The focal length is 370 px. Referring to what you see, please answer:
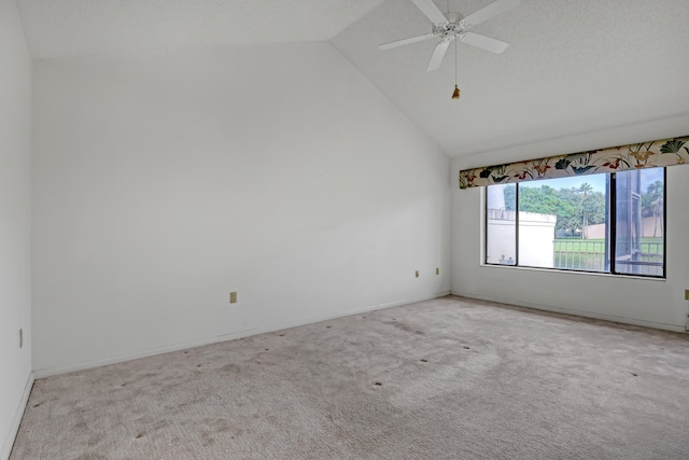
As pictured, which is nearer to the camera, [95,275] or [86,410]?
[86,410]

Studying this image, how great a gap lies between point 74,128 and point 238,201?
4.44ft

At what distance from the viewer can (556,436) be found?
1.86 metres

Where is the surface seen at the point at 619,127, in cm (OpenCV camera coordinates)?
(301, -112, 407)

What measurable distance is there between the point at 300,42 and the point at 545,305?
4277mm

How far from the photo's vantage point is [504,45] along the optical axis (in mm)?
2764

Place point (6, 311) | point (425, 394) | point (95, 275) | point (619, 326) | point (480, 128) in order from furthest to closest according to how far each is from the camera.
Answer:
point (480, 128) → point (619, 326) → point (95, 275) → point (425, 394) → point (6, 311)

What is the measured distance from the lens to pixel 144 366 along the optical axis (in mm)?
2814

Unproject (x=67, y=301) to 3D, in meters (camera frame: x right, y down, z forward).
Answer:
(-2.01, 0.52, 2.70)

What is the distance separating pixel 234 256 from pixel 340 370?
58.9 inches

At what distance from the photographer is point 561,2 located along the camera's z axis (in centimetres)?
295

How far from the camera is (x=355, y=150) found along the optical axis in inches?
179

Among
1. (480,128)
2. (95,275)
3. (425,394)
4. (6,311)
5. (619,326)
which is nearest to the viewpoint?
(6,311)

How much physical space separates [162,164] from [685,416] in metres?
3.90

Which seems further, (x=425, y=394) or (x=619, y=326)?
(x=619, y=326)

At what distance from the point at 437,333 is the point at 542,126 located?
9.13 ft

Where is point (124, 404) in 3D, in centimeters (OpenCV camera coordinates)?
(-132, 104, 223)

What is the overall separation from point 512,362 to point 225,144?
10.1 feet

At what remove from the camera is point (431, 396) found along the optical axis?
2314mm

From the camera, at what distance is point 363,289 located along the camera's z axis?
460 cm

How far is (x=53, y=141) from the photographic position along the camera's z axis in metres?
2.64

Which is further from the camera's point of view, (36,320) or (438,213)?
(438,213)

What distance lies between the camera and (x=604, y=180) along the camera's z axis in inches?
173
